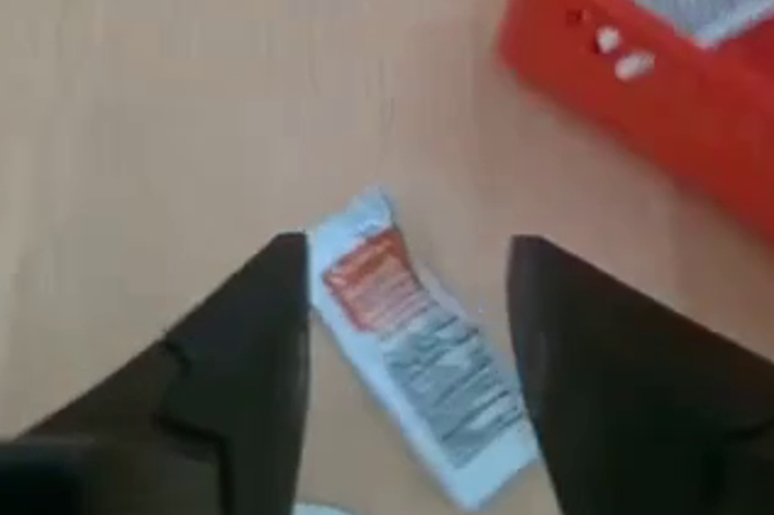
Question: longest dimension the red-marked packet seen at (423,355)
No need to be exact.
Answer: 7 centimeters

Question: width of the red-marked packet seen at (423,355)? No need to be exact.
Answer: 3 centimeters

